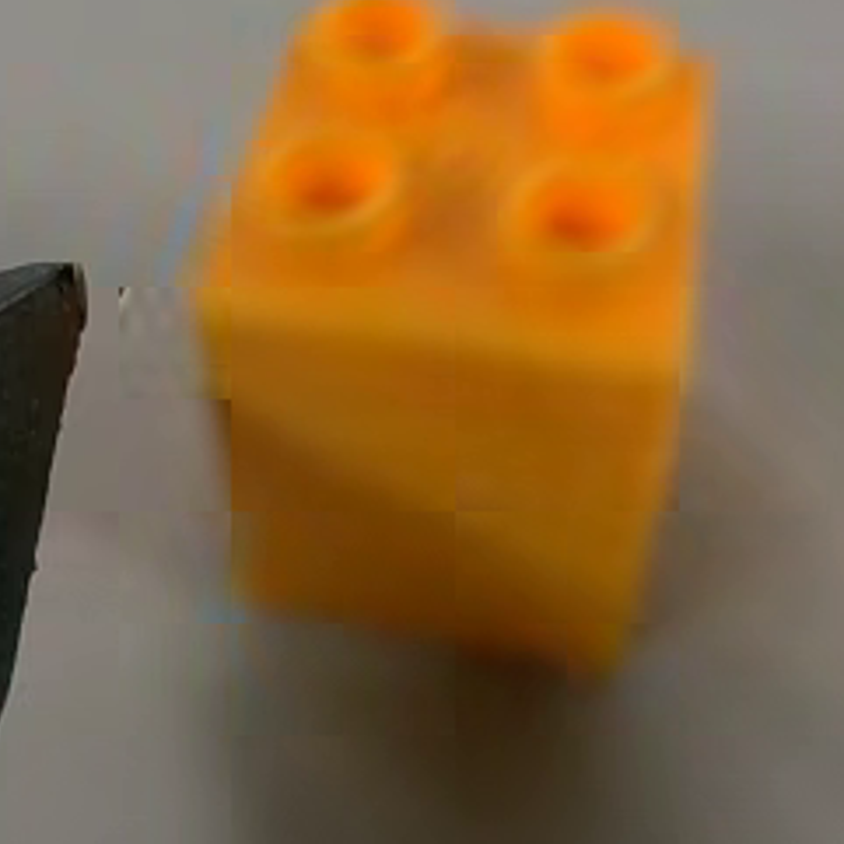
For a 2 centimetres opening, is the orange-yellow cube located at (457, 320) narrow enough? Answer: no
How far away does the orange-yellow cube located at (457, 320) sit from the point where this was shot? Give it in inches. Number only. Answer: 3.6
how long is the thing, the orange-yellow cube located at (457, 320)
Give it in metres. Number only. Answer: 0.049
